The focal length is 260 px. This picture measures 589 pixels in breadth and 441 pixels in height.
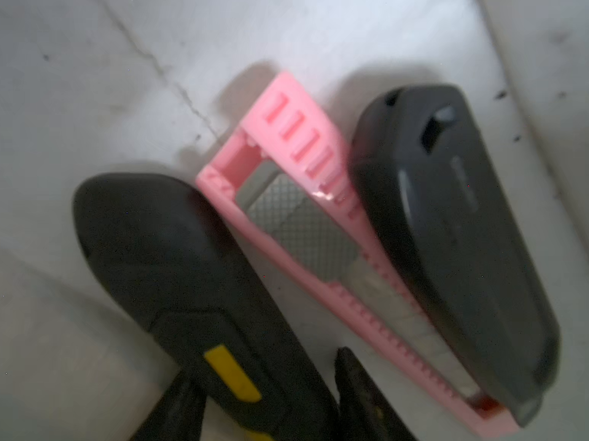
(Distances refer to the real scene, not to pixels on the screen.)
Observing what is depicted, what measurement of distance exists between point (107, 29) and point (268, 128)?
0.150 ft

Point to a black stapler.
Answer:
[457,238]

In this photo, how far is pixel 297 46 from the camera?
0.06 meters

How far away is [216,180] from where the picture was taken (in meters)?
0.06

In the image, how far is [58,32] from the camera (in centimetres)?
5.6

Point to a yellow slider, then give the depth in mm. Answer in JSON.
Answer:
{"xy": [233, 373], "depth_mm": 70}

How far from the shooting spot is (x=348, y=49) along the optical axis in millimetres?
65

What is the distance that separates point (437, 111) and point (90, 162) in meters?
0.09

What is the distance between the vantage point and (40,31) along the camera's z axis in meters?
0.06

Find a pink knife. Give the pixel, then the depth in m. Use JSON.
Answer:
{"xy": [297, 214], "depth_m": 0.069}

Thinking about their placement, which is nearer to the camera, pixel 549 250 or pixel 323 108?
pixel 323 108

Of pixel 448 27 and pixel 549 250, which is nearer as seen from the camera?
pixel 448 27

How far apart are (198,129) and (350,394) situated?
0.263ft

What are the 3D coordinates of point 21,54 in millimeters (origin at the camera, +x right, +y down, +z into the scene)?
(-68, -39, 56)

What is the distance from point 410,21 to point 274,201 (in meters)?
0.05

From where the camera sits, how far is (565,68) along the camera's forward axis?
72 mm

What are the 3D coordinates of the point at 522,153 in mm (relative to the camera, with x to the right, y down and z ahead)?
(64, -18, 80)

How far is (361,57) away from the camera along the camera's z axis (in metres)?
0.07

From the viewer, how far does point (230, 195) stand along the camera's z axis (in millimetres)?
65
